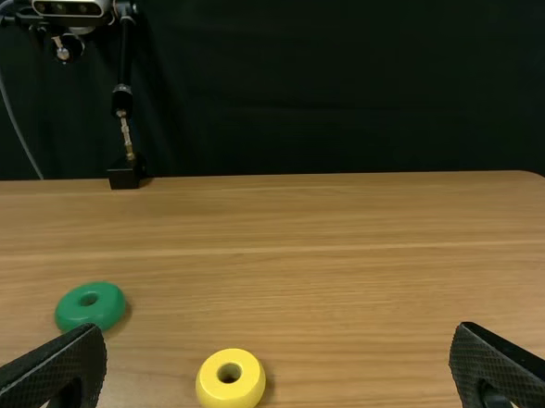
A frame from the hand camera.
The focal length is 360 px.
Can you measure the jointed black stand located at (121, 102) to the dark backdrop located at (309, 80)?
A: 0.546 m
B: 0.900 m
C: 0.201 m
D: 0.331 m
D
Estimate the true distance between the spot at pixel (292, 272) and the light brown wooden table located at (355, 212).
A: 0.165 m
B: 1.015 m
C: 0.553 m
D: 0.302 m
A
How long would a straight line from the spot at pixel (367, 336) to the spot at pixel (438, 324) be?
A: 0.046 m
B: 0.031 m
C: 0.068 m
C
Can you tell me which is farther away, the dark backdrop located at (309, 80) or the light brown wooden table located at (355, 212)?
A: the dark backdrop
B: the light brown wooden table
A
